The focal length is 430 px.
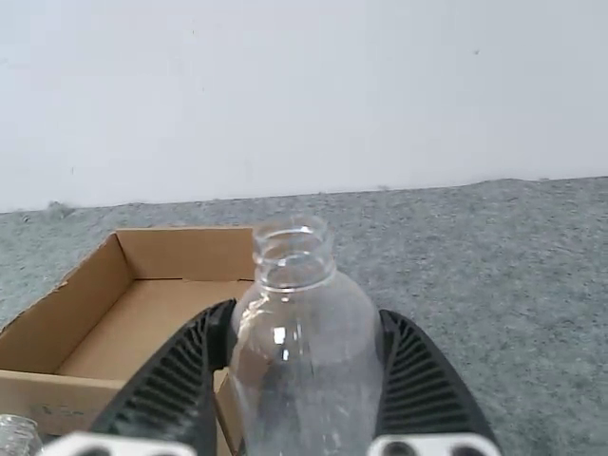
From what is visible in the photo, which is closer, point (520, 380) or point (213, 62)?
point (520, 380)

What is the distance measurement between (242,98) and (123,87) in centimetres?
14.0

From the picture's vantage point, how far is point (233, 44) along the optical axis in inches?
17.90

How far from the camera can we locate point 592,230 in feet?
1.289

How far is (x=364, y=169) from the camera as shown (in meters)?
0.511

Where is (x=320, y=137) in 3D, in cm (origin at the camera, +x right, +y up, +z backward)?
(0.9, 10.6, -49.7)

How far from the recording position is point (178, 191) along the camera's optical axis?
56.0cm

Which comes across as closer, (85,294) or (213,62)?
(85,294)

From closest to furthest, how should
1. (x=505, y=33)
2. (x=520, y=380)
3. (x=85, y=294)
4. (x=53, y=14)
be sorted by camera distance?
(x=520, y=380) < (x=85, y=294) < (x=505, y=33) < (x=53, y=14)

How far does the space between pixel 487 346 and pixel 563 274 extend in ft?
0.355

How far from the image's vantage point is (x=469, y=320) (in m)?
0.316

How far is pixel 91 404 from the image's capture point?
238 mm

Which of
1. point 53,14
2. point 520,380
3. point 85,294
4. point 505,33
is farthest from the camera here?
point 53,14

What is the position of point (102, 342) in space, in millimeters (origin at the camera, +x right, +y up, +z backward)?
(-167, -90, -341)

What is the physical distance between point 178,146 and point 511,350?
42.3 centimetres

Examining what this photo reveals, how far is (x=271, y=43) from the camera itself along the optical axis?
1.473 feet

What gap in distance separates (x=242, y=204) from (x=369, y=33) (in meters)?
0.240

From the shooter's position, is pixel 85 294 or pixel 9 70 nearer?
pixel 85 294

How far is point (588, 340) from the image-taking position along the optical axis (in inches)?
11.35

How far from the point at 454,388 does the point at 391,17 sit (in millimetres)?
414

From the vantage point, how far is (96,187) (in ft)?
1.888

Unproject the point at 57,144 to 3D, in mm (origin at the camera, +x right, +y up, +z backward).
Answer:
(-326, 107, -549)

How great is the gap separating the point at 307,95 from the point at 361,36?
8.2 cm
